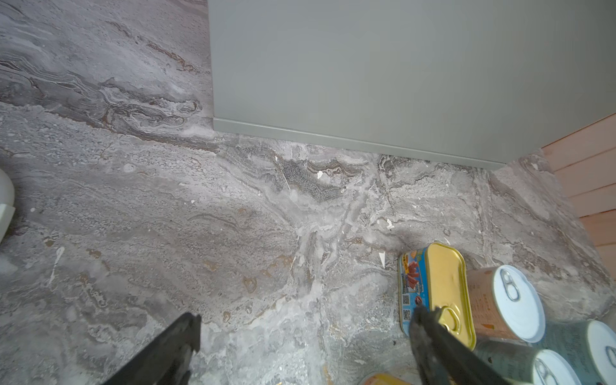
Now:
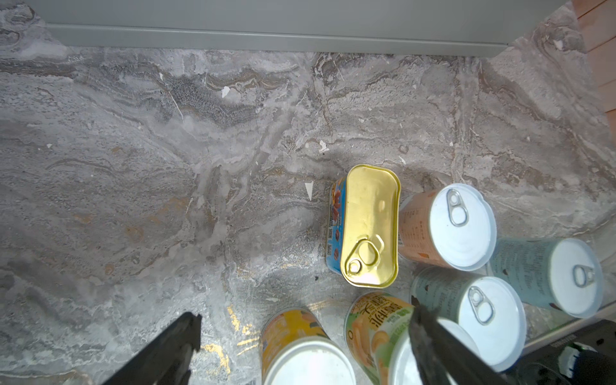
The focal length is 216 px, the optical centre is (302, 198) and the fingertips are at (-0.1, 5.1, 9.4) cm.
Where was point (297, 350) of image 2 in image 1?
out of view
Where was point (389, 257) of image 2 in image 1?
[465, 325]
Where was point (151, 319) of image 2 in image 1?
[257, 373]
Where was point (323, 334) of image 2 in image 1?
out of view
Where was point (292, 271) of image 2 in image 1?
[374, 334]
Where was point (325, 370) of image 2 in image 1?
out of view
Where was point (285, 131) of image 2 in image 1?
[362, 209]
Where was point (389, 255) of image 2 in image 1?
[464, 323]
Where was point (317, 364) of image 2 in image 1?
out of view
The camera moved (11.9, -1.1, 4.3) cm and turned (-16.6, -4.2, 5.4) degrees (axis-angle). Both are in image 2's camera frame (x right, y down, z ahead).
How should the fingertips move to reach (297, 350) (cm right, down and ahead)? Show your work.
In image 1: out of view, so can't triangulate
Estimated depth ~ 14.7 cm
Right of the camera ~ -0.3 cm
Down from the camera ~ 9.6 cm
Offset = (right, down, depth) - fingertips = (-0.3, 9.6, 14.7) - (-0.1, 5.1, 9.4) = (-0.2, 4.5, 5.3) cm
Would closing now pinch that exact spot? no
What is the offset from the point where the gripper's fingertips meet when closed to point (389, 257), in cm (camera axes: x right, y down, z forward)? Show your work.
In image 1: (465, 325)
Lens distortion: small
With the camera's turn undone = (465, 325) rotated by (16.6, 4.2, -5.4) degrees = (480, 241)
Disparity in x = 480 - 389 = 91 px
Pixels from centre = 480 - 302 = 178 px
Depth = (focal length * move right - pixels from centre * move ahead) / disparity = (216 * 11.9 - 178 * 4.3) / 91 = (2570.4 - 765.4) / 91 = 1805 / 91 = 19.8 cm
Right of the camera ~ 8.1 cm
Down from the camera ~ 5.0 cm
Offset = (right, down, depth) - fingertips = (8.1, 5.0, 19.8) - (-0.1, 5.1, 9.4) = (8.2, -0.1, 10.4) cm
Would closing now pinch that exact spot? no
